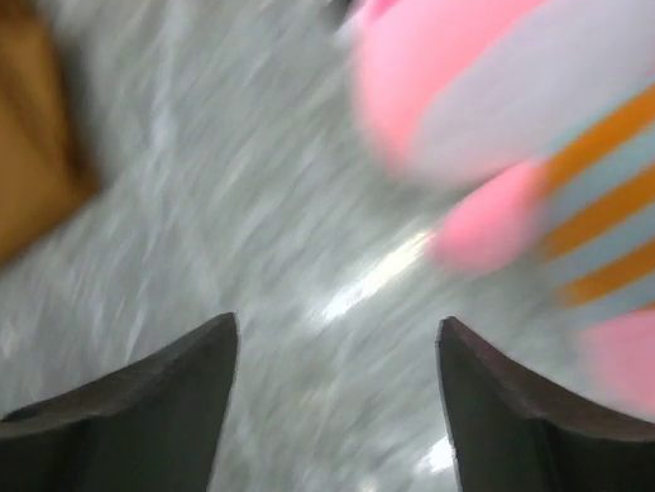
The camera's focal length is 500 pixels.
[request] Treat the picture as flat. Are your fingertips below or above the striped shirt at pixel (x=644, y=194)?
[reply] below
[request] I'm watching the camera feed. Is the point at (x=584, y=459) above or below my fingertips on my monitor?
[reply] below
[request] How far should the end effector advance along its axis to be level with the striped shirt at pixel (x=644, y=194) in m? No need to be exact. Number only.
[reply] 0.03
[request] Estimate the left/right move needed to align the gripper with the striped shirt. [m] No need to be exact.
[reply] right by 0.09
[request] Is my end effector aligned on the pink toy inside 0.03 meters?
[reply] no
